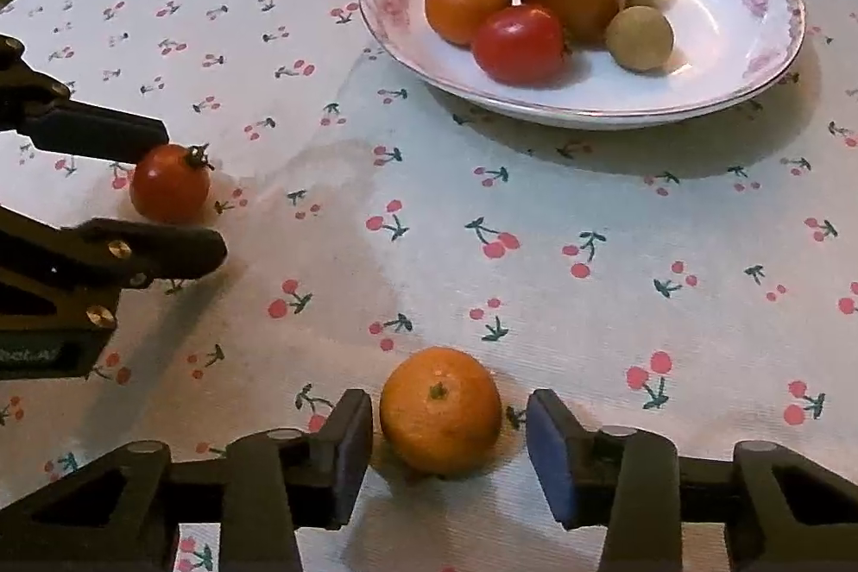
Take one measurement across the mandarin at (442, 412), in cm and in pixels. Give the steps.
Real size ≈ 3.0 cm
Endpoints: (442, 347), (442, 477)
Apparent size = 477 - 347 = 130 px
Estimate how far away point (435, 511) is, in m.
0.155
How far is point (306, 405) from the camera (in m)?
0.175
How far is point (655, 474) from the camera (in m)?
0.082
